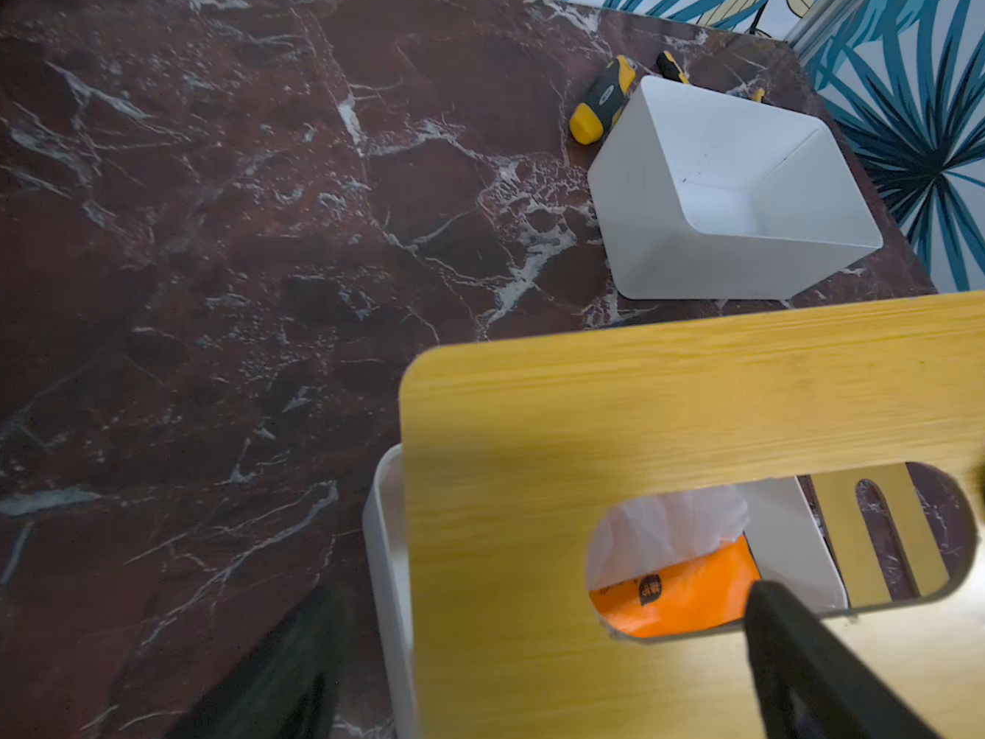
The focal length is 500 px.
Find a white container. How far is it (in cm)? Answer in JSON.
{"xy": [726, 194], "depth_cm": 50.3}
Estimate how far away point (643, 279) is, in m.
0.373
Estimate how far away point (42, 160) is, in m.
0.267
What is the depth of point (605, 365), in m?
0.142
